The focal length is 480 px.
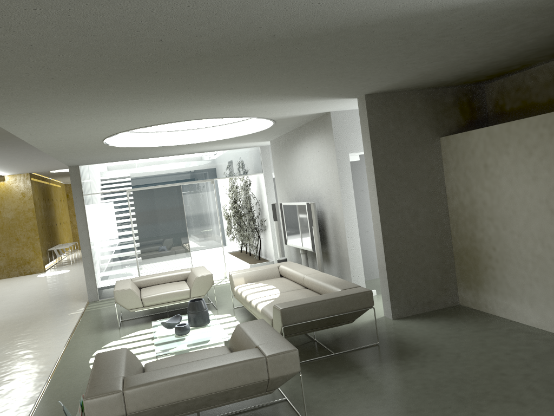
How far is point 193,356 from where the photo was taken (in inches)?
160

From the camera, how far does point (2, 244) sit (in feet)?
50.7

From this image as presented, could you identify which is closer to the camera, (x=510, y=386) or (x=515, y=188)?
(x=510, y=386)

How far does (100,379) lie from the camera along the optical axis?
3367mm

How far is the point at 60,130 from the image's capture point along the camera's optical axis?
17.6 feet

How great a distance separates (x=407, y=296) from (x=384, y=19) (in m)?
3.71

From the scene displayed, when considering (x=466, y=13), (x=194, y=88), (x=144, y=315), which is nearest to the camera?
(x=466, y=13)

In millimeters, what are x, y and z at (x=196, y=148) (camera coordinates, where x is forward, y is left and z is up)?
(9240, 1547, 1141)

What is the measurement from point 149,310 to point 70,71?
5.58 m

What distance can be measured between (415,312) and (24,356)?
5063 mm

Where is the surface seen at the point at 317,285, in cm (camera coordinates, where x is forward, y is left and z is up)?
(572, -49, -92)

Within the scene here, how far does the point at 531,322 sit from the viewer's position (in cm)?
491

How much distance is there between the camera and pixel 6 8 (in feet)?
7.04

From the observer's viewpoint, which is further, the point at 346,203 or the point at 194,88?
the point at 346,203

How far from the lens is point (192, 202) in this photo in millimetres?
10026

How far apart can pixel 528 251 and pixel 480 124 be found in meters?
1.97

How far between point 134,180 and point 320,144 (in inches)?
173

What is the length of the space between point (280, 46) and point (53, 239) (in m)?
17.3

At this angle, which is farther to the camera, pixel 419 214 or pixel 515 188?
pixel 419 214

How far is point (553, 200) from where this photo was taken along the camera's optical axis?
4.45 meters

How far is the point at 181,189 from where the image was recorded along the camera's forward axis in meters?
9.96

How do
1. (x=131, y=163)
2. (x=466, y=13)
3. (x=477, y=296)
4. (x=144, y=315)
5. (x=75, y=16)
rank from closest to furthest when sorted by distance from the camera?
(x=75, y=16) → (x=466, y=13) → (x=477, y=296) → (x=144, y=315) → (x=131, y=163)

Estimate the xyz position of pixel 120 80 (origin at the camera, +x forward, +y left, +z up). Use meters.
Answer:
(3.61, 1.18, 0.95)
